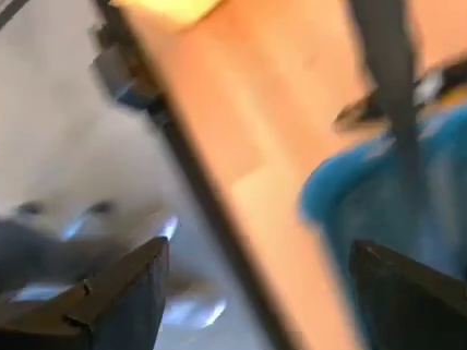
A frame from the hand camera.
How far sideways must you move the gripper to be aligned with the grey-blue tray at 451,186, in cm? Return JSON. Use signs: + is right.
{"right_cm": 14.5}
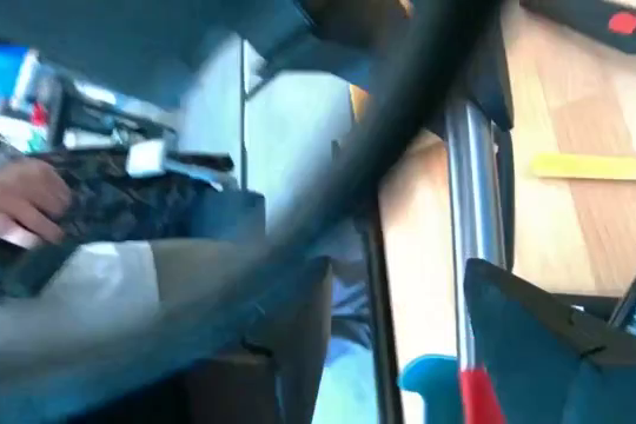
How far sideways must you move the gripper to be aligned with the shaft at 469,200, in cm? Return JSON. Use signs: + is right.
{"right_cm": 2.2}
